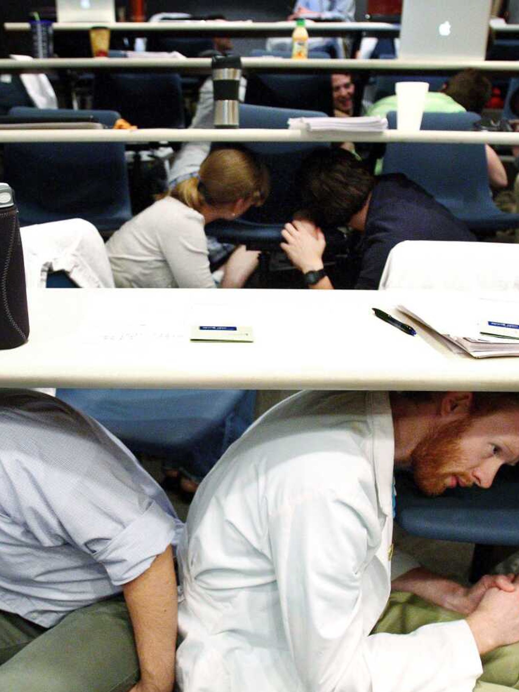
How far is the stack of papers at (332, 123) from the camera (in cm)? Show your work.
Endpoints: (288, 124), (387, 124)
True size ≈ 31.8 cm
Apparent size = 387 - 288 = 99 px
Focal length ≈ 730 px
Depth = focal length · true size / apparent size = 730 · 31.8 / 99 = 234.5 cm
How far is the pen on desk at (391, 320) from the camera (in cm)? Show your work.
Endpoints: (371, 308), (416, 334)
True size ≈ 8.3 cm
Apparent size = √((416 - 371)² + (334 - 308)²) = 52 px
Depth = focal length · true size / apparent size = 730 · 8.3 / 52 = 116.5 cm
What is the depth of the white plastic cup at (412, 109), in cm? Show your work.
Endpoints: (412, 81), (412, 132)
True size ≈ 17.0 cm
Apparent size = 132 - 81 = 51 px
Depth = focal length · true size / apparent size = 730 · 17.0 / 51 = 243.3 cm
